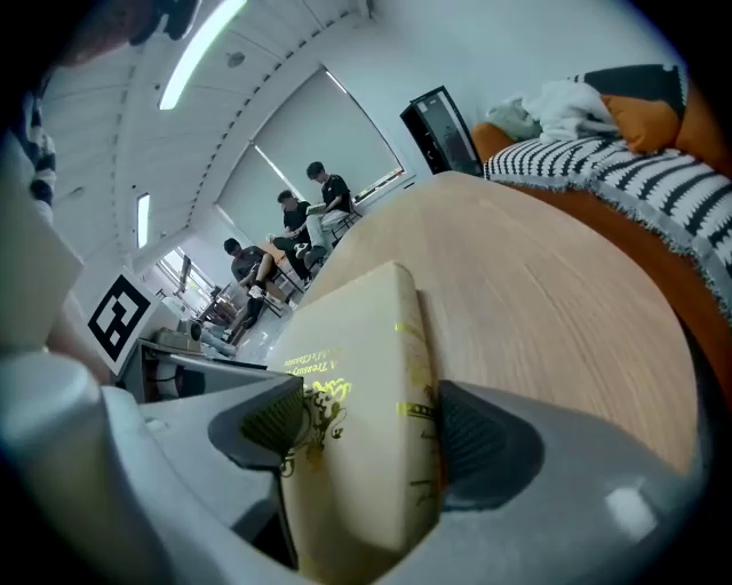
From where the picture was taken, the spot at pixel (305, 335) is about 0.136 meters away.
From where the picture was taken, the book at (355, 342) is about 0.107 meters away.
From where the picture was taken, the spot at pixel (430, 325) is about 0.141 meters away.
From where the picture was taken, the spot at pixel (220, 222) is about 2.988 meters away.
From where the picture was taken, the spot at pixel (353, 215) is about 2.296 meters away.
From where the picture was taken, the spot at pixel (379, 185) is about 2.465 meters away.
